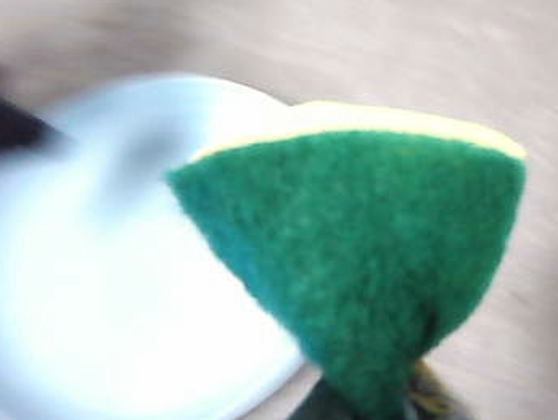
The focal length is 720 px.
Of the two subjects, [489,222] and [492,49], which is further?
[492,49]

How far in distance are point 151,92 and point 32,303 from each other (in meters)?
0.12

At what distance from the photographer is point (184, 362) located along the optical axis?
0.35m

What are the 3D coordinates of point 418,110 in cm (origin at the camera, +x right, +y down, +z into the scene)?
(7.7, -5.6, 39.7)

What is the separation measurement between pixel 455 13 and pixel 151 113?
0.606 feet

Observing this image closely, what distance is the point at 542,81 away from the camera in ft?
1.28

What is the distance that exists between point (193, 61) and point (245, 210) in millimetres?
354

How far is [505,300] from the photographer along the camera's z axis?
0.33 metres

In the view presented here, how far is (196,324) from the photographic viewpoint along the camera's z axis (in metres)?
0.36

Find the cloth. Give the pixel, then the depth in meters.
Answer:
(364, 253), 0.099 meters

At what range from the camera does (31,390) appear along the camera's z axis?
352mm

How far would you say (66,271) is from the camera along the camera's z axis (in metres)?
0.38

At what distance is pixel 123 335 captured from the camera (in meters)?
0.36

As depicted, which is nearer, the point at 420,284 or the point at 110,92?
the point at 420,284

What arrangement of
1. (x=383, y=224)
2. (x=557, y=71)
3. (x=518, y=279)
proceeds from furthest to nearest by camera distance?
(x=557, y=71)
(x=518, y=279)
(x=383, y=224)

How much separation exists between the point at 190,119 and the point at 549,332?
22.0 centimetres

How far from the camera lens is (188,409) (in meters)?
0.33

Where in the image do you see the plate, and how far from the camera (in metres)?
(108, 285), 0.376 metres

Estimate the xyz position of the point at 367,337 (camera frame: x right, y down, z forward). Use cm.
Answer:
(1.2, 1.8, 10.0)
